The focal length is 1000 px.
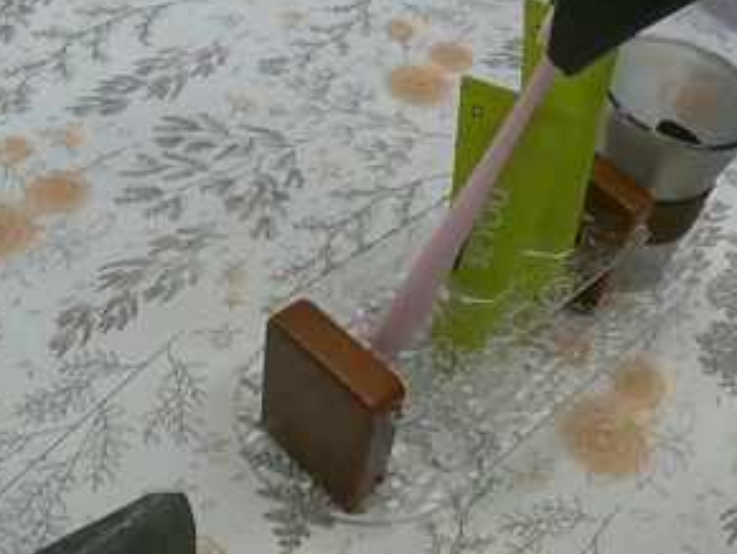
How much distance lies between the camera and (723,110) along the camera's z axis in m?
0.50

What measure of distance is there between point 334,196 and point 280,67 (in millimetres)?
110

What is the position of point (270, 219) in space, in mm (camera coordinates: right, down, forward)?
(-50, -29, 541)

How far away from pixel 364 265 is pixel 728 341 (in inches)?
7.88

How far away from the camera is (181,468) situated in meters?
0.43

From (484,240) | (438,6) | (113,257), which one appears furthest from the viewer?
(438,6)

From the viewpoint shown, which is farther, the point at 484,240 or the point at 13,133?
the point at 13,133

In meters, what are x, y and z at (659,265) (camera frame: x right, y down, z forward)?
(0.156, -0.006, 0.526)

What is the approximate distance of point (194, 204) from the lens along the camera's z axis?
54.1 centimetres

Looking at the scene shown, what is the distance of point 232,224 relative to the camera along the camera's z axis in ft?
1.75

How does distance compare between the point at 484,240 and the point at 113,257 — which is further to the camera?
the point at 113,257

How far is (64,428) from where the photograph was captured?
442 millimetres

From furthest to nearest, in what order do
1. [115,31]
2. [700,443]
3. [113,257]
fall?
[115,31]
[113,257]
[700,443]

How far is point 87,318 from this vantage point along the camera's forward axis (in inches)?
19.04

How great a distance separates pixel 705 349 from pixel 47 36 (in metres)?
0.41

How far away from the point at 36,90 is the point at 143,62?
62 millimetres

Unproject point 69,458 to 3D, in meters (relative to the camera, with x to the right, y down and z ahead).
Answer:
(-0.125, 0.078, 0.433)

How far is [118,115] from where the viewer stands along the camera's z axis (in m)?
0.58

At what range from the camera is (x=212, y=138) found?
577 millimetres

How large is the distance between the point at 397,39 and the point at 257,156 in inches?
5.79

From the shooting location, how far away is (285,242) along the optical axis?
531mm

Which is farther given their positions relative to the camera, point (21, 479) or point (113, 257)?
point (113, 257)

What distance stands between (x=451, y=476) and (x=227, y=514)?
0.10 m
